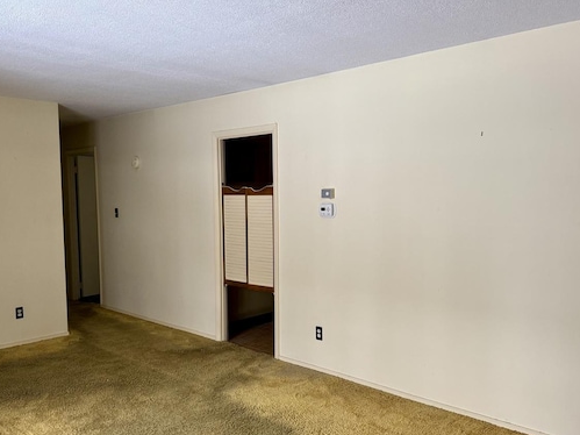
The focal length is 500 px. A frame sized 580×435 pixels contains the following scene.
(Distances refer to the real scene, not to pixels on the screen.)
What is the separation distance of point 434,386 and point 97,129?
4.88 m

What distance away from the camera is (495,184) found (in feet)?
9.80

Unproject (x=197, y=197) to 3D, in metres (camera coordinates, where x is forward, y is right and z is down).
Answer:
(5.00, -0.92, -0.20)

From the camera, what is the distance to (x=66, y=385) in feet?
12.2

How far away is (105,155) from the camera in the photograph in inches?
238

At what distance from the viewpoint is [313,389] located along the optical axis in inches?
142

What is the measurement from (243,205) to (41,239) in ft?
6.81

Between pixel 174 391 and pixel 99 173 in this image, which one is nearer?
pixel 174 391

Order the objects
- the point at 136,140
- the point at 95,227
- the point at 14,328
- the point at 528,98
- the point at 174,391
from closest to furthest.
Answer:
the point at 528,98
the point at 174,391
the point at 14,328
the point at 136,140
the point at 95,227

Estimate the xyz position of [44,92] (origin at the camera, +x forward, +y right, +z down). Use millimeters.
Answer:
(4443, -2147, -1091)

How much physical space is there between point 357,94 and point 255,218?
4.84 feet

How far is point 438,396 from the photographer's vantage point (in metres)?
3.27

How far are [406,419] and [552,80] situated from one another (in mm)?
2151

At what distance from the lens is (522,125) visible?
9.46 ft

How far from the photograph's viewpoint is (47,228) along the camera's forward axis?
196 inches

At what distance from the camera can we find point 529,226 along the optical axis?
112 inches

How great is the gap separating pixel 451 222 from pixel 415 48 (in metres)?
1.11

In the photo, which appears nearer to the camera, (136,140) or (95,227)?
(136,140)

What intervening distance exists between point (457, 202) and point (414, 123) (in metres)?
0.61

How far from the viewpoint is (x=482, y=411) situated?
3071mm

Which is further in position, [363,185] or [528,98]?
[363,185]

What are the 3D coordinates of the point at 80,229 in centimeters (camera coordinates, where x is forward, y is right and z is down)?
(679, -283, 17)

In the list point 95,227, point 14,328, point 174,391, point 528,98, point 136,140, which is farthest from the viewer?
point 95,227
